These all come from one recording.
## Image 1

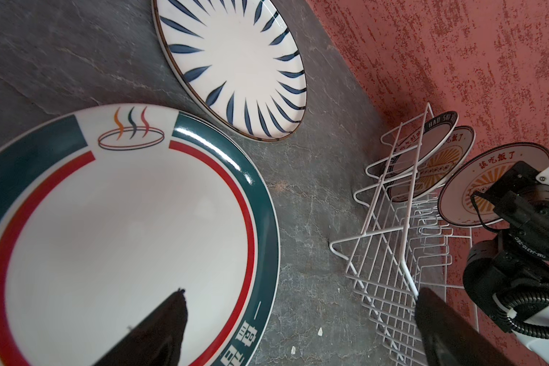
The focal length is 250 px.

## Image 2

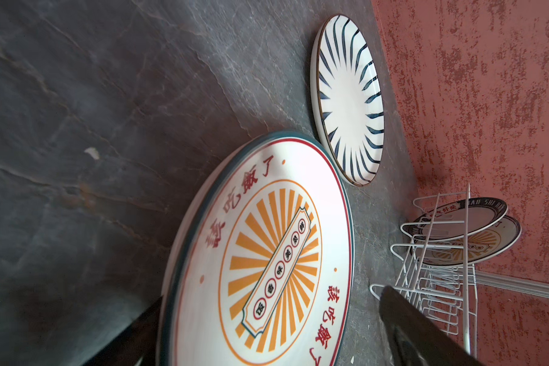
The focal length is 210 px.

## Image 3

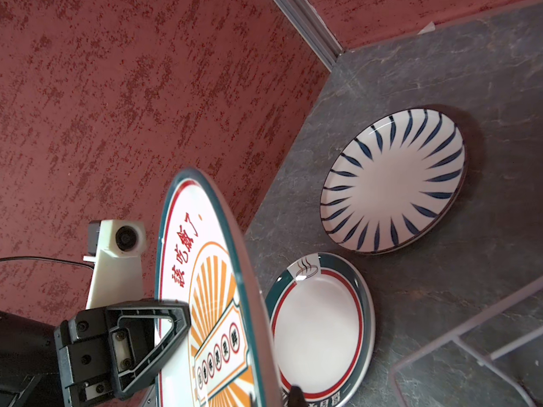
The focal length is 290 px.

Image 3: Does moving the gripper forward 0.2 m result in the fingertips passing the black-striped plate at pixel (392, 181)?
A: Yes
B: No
B: No
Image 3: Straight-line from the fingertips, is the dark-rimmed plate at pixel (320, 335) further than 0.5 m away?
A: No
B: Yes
A: No
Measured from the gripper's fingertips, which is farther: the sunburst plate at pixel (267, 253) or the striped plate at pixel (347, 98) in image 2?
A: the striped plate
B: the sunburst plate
A: the striped plate
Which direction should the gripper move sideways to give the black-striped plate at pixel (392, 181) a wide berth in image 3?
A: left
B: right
A: left
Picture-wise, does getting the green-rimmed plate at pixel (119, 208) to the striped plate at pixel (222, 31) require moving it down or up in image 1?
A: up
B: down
A: up
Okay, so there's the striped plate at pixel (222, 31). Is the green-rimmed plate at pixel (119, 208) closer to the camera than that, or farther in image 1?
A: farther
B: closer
B: closer
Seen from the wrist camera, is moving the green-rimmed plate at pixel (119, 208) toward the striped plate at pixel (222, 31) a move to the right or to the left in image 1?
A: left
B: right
B: right
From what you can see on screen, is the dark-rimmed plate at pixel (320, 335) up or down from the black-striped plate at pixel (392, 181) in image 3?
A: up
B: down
B: down
